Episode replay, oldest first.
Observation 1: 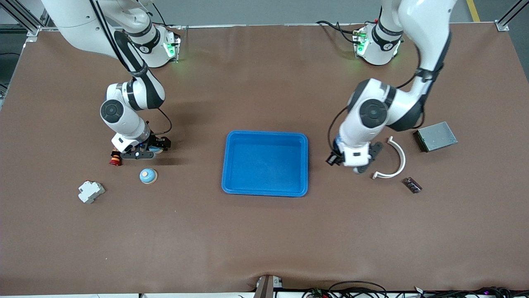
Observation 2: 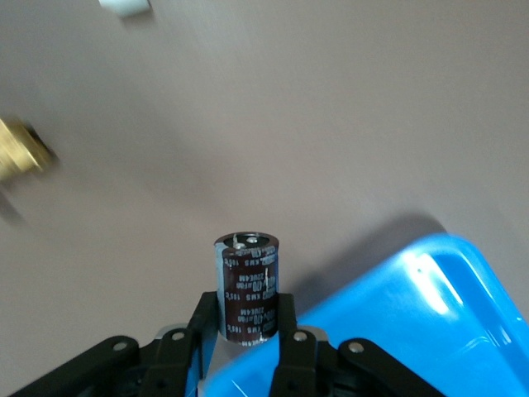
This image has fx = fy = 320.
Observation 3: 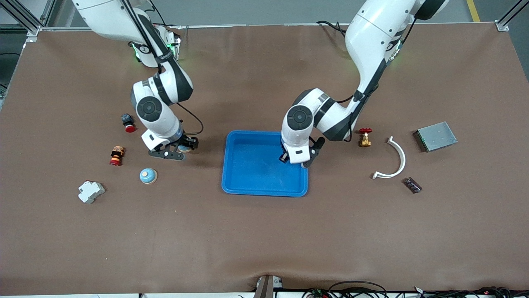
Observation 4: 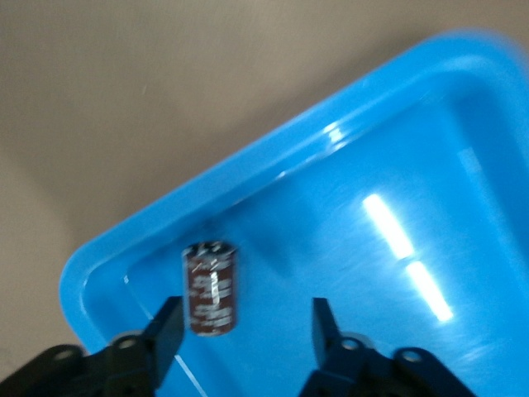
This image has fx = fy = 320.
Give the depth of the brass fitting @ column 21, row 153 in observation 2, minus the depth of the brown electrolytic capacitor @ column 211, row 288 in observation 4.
0.072 m

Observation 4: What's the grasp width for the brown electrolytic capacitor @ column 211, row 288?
0.025 m

